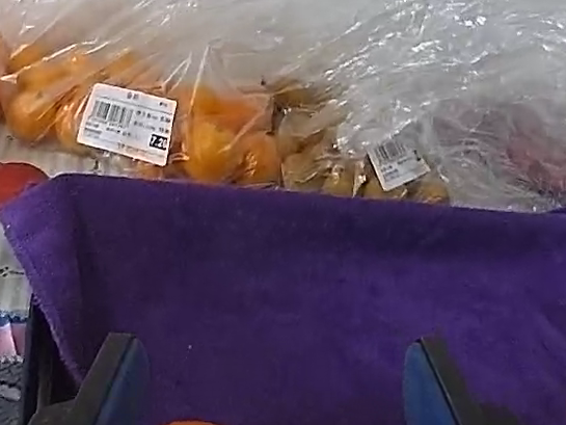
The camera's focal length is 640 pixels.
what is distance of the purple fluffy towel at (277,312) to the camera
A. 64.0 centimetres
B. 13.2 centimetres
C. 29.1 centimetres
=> C
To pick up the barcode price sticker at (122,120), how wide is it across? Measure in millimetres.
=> 36 millimetres
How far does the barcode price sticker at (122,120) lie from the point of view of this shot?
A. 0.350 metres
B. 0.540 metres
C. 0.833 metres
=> A
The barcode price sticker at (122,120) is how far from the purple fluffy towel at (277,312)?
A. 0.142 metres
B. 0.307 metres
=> A
